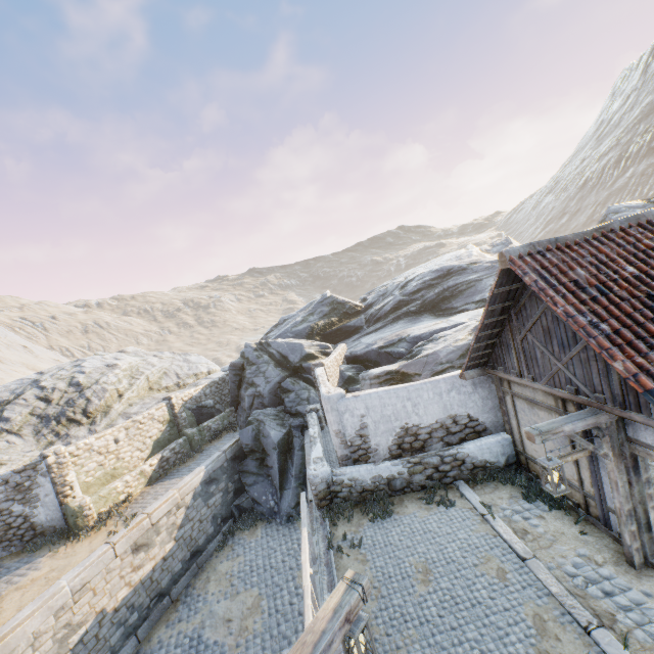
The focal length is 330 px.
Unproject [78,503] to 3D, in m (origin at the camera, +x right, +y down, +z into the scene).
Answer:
(-9.32, 6.60, 12.25)

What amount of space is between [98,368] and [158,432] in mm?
10595

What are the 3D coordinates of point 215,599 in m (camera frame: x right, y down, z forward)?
(-4.04, 9.82, 11.80)

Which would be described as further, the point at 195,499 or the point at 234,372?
the point at 234,372

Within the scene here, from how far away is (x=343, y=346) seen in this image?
21.2 m

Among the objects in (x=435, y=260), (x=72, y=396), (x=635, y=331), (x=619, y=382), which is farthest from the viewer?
(x=435, y=260)

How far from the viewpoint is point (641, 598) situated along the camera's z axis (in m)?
5.35

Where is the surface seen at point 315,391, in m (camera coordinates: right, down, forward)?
(-0.65, 3.58, 18.03)

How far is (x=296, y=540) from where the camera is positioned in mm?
13703

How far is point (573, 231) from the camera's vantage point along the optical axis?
7862 cm

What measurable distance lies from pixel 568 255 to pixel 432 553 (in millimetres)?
6755

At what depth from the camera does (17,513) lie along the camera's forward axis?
40.2 ft

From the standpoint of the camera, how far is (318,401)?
17.3 m

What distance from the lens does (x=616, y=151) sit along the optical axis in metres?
79.8

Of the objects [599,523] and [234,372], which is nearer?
[599,523]

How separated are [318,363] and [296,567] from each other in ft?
26.8

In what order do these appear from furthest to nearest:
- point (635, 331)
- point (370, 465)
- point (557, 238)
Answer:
point (370, 465), point (557, 238), point (635, 331)

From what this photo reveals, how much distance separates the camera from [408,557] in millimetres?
7348

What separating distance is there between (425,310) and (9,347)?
80.1 metres

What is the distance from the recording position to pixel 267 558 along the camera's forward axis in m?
13.1

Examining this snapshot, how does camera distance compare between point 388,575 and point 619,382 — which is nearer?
point 619,382

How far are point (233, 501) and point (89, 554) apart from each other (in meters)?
6.47

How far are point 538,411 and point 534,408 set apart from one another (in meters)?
0.10
